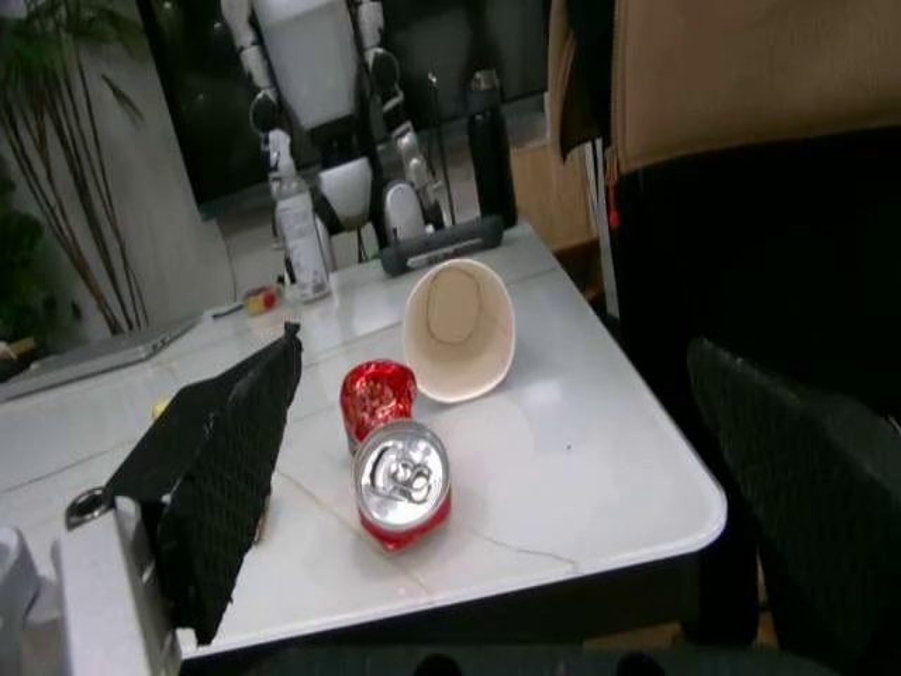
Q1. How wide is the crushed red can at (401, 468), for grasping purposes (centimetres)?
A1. 4.8

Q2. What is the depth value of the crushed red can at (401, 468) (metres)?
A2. 0.236

